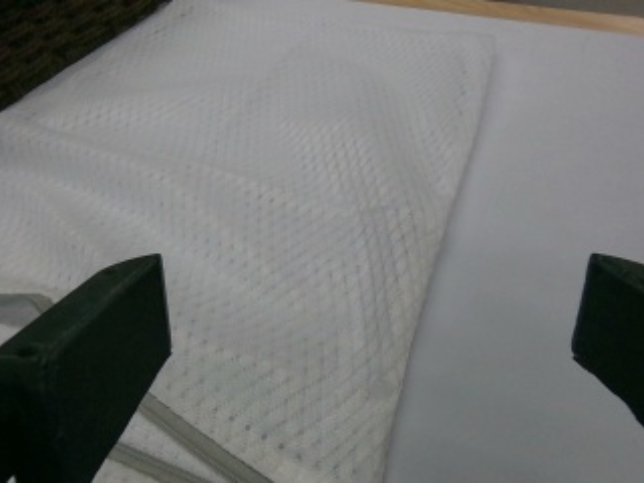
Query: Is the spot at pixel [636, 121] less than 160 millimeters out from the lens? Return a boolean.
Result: False
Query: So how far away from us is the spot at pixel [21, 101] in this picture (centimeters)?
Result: Its depth is about 29.0 centimeters.
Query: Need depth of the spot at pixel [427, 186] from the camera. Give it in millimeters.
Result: Roughly 218 millimeters from the viewpoint.
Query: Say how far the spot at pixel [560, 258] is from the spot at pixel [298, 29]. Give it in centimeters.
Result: Roughly 26.1 centimeters in a straight line.
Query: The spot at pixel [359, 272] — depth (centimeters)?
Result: About 18.6 centimeters from the camera.
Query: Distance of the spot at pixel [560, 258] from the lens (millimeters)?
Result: 188 millimeters or so.
